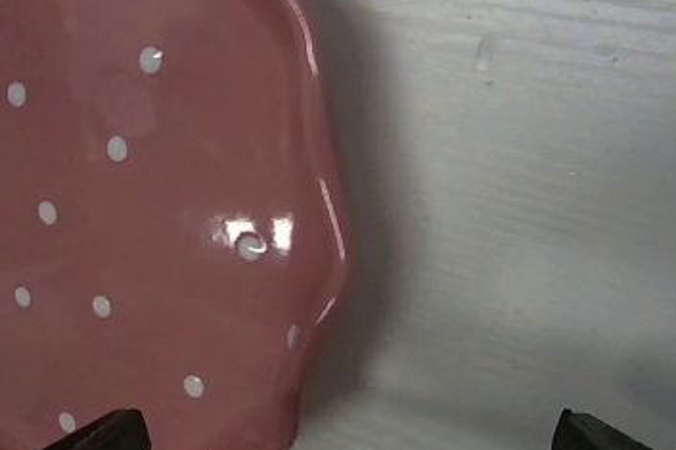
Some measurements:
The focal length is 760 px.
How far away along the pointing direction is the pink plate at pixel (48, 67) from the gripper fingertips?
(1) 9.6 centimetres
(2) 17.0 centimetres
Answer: 1
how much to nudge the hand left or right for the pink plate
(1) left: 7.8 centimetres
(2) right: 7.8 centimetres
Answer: 1
